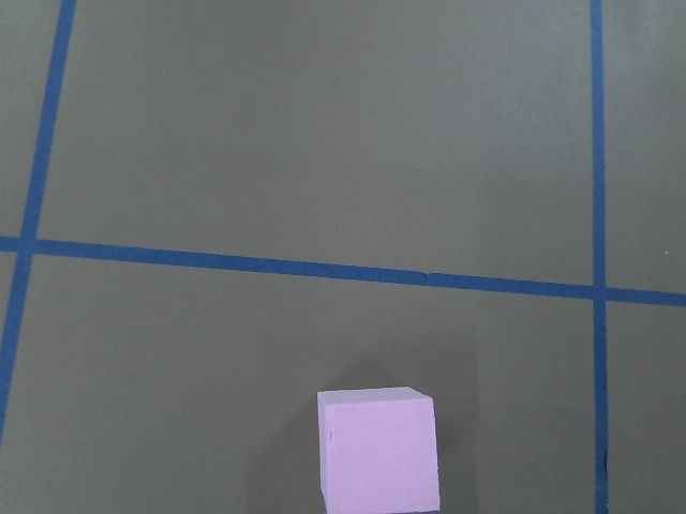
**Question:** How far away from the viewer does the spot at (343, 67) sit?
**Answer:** 36.9 centimetres

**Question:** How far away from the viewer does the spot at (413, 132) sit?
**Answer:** 37.0 centimetres

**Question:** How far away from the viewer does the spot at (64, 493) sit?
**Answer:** 30.8 centimetres

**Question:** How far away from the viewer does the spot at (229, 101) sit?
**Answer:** 35.4 centimetres

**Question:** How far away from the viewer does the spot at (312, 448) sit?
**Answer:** 33.1 centimetres

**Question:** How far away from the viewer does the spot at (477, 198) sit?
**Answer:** 36.9 centimetres

